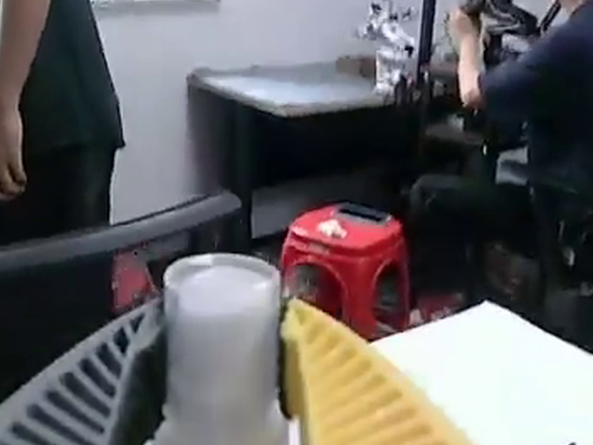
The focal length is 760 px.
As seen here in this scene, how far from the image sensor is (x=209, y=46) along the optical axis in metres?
2.374

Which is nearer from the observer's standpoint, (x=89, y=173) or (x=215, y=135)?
(x=89, y=173)

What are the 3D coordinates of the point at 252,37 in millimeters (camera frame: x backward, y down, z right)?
(-2459, -611, -143)

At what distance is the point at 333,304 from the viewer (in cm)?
199.7

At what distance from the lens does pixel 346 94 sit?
2.245 metres

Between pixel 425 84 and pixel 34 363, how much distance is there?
5.722 ft

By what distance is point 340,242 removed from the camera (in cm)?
185.5

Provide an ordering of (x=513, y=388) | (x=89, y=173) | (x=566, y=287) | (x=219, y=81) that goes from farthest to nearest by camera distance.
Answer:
(x=219, y=81)
(x=566, y=287)
(x=89, y=173)
(x=513, y=388)

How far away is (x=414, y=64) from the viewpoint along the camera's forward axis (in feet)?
7.398

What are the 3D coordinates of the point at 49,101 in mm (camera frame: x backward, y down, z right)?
(-1080, -177, -362)

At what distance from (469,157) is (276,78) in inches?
26.64

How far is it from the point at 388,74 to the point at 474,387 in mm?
1725

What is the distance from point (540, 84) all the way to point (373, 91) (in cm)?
56.6

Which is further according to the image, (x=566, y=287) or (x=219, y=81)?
(x=219, y=81)

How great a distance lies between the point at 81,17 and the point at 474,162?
49.94 inches

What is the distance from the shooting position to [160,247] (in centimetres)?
67.6

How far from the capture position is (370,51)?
8.880 ft

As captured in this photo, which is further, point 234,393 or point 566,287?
point 566,287

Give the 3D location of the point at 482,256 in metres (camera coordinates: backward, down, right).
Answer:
(-2.105, 0.088, 0.502)

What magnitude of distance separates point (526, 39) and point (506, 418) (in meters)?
1.514

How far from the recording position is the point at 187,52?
233.4cm

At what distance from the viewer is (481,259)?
6.924ft

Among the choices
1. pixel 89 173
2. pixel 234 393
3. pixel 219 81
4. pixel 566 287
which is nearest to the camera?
pixel 234 393
